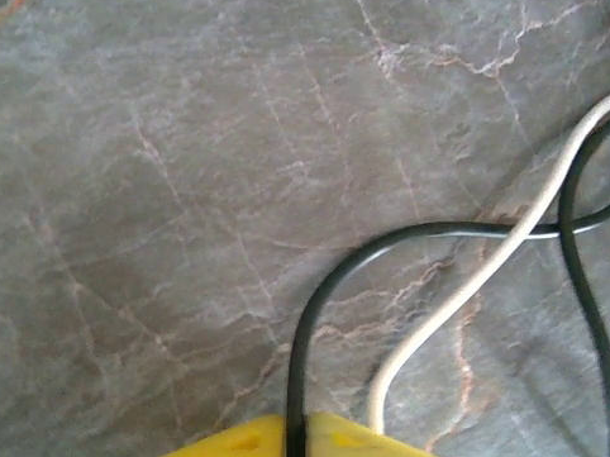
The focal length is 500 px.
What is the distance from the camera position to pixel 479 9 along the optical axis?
110 millimetres

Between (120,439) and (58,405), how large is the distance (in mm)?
12

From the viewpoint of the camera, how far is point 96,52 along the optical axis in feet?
0.276

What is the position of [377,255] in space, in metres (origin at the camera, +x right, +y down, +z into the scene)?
(0.015, 0.006, 0.102)

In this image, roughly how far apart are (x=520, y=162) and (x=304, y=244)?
5.5 cm

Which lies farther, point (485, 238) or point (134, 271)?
point (485, 238)

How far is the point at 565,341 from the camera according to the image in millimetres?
119

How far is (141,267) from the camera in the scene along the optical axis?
0.284 ft

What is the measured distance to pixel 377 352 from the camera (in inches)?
4.02

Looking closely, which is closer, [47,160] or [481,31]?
[47,160]

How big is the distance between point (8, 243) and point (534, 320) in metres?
0.110

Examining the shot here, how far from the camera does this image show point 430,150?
0.348ft

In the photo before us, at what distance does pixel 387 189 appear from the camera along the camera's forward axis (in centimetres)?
10.3

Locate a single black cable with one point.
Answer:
[299,357]

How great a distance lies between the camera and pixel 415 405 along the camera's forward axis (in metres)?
0.105

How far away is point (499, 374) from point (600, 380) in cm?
3.2

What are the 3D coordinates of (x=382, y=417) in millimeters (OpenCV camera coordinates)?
(16, 39, 101)

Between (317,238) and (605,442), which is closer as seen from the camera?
(317,238)
